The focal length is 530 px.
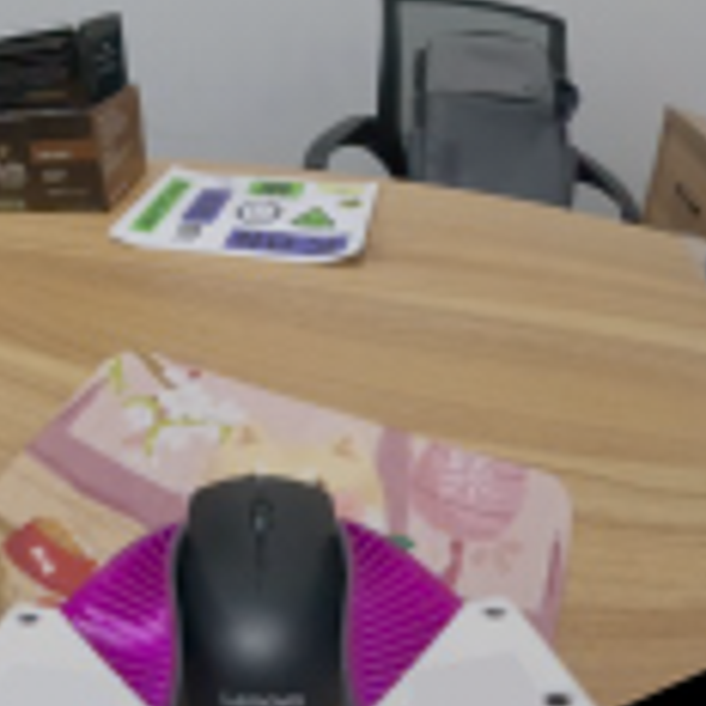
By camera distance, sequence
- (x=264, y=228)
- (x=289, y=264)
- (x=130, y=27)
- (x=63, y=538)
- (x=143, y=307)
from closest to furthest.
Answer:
(x=63, y=538) < (x=143, y=307) < (x=289, y=264) < (x=264, y=228) < (x=130, y=27)

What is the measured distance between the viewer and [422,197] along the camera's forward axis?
1.554ft

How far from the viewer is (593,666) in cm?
18.0

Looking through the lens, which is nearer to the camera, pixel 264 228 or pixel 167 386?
pixel 167 386

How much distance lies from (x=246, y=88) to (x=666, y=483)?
5.222 ft

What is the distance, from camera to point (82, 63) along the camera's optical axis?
1.072 ft

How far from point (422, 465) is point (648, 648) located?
0.150 m

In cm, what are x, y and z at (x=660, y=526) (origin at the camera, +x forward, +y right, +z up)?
(23.2, 16.4, -9.0)

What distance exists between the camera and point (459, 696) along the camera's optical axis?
7.6 centimetres

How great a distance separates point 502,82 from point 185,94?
1056mm

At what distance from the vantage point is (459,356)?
31.8 centimetres

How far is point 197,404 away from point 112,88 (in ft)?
0.981

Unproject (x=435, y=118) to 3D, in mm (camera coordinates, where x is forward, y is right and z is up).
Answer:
(934, 168, 437)

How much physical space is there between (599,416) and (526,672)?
0.773ft

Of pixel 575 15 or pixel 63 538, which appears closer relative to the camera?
pixel 63 538

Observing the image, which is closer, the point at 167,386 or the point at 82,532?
the point at 82,532

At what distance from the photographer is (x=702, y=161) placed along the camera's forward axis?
865 mm

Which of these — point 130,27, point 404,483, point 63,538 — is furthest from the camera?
point 130,27

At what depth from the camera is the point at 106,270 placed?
13.97 inches

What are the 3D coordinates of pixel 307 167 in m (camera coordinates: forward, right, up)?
(0.892, -0.073, 0.324)

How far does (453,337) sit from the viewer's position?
1.080 ft

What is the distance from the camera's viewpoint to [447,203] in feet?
1.538

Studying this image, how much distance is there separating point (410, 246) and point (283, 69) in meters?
1.300
